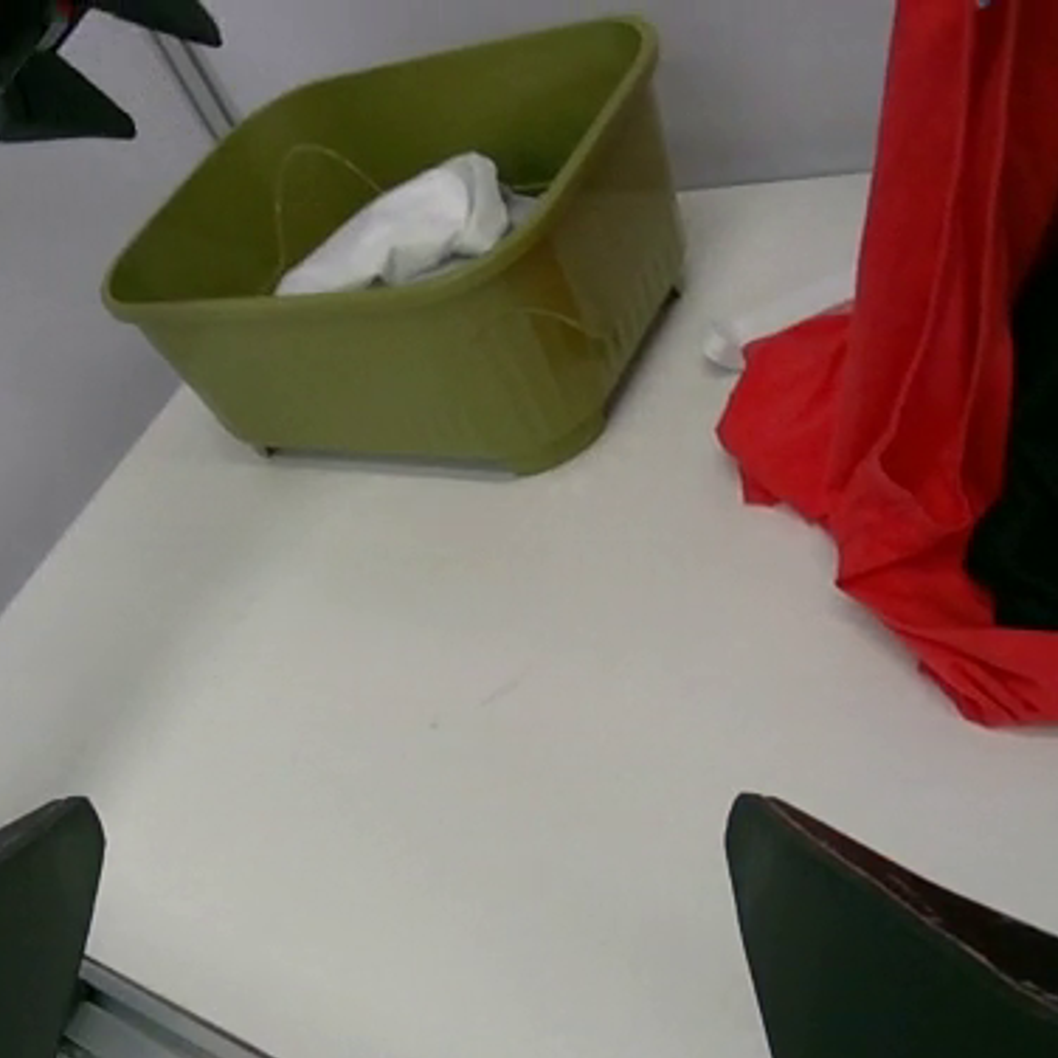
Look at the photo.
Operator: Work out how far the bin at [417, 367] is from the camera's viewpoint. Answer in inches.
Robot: 25.9
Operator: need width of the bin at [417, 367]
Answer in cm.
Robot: 37.8
